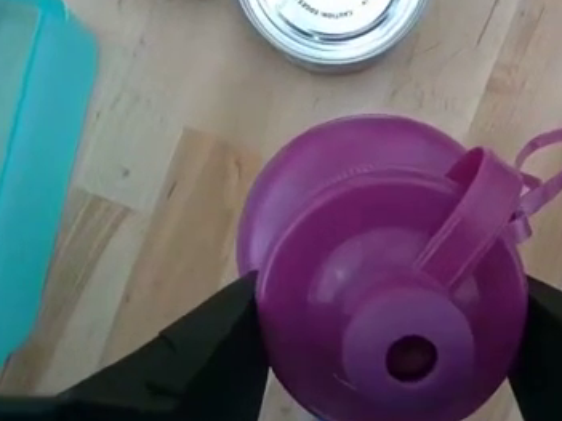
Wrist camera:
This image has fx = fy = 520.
| the spot at pixel (x=7, y=218) camera range | 21.9 cm |
| the pink bottle at (x=383, y=290) or the spot at pixel (x=287, y=55) farther away | the spot at pixel (x=287, y=55) |
| closest to lens, the spot at pixel (x=178, y=23) or the spot at pixel (x=548, y=295) | the spot at pixel (x=548, y=295) |
| the spot at pixel (x=303, y=24) range from camera | 22.3 cm |
| sensor-to-spot at pixel (x=357, y=98) distance | 25.5 cm |
| the spot at pixel (x=329, y=98) distance to camera | 25.6 cm |
